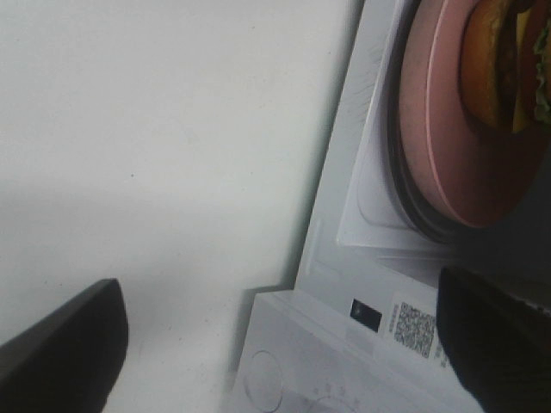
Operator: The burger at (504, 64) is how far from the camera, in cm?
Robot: Depth: 28.9 cm.
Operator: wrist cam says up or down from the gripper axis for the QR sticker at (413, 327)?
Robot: I'd say down.
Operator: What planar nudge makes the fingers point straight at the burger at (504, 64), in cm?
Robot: The move is 15.6 cm to the right and 4.7 cm up.
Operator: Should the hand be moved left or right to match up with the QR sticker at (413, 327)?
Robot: Right, judging by the image.
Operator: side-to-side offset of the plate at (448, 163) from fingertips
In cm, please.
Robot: Something like 12.9 cm to the right.
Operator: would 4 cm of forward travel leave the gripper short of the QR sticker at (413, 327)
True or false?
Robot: true
